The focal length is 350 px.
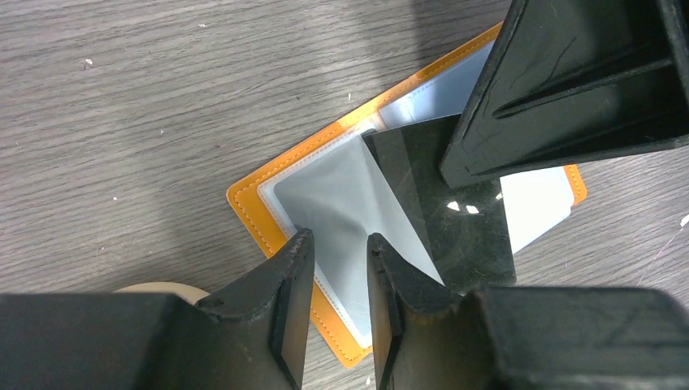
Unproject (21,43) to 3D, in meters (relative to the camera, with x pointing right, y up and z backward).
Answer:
(-0.117, 0.056, -0.126)

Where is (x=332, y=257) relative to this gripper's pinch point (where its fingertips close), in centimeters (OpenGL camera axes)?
(-0.3, -1.0, -1.4)

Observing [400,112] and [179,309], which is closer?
[179,309]

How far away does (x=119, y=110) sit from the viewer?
5.36 inches

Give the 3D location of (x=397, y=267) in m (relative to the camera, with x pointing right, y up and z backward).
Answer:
(0.015, -0.020, -0.099)

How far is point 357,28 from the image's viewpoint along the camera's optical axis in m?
0.153

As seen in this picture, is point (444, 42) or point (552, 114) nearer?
point (552, 114)

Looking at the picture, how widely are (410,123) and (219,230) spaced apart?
0.098 meters

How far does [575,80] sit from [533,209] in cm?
8.8

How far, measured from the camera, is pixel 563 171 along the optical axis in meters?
0.181

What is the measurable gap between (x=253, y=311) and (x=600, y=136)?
117 mm

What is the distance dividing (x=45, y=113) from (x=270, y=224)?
9.4 cm

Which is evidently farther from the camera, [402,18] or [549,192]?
[549,192]

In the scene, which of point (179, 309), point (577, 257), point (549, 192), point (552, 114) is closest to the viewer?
point (179, 309)

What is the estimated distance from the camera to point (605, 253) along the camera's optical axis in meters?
0.206

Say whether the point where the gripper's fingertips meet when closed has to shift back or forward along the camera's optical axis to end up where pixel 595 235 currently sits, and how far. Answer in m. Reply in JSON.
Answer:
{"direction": "forward", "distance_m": 0.053}

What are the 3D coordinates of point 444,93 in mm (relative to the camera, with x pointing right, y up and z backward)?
(46, 48, -162)

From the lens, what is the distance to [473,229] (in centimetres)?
16.0

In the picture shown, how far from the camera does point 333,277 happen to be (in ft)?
0.542

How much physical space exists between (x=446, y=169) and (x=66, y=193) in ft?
0.498

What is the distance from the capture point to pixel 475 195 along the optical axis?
0.157 meters

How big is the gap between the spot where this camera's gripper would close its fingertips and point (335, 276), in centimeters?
2.5

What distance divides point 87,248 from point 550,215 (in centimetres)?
21.6

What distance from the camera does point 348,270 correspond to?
0.166 meters

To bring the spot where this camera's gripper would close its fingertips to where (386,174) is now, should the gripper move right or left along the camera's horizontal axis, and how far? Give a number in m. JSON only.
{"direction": "right", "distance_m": 0.021}

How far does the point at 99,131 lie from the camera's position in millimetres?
136

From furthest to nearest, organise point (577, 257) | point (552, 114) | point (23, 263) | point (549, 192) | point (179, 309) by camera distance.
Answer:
point (577, 257)
point (549, 192)
point (23, 263)
point (552, 114)
point (179, 309)
